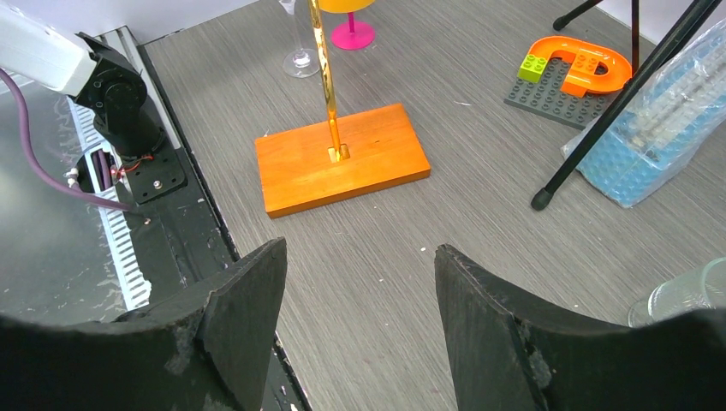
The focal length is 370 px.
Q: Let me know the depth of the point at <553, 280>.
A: 412 mm
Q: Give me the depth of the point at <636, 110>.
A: 383 mm
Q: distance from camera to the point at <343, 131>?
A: 506 mm
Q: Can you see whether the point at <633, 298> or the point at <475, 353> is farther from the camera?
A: The point at <633, 298>
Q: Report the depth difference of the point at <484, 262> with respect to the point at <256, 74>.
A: -174 mm
